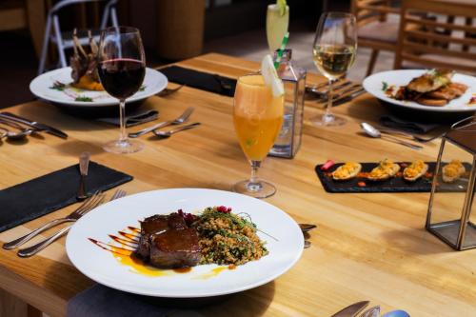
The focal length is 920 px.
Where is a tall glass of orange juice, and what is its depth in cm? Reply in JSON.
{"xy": [256, 128], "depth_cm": 135.6}
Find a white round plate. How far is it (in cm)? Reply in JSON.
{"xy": [193, 278], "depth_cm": 111.8}
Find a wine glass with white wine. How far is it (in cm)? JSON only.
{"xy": [334, 55], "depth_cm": 170.8}
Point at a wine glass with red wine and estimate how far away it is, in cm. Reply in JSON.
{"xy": [121, 76], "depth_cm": 151.2}
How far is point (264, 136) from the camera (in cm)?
136.1
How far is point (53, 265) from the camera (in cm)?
119.4
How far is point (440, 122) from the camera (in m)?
1.722
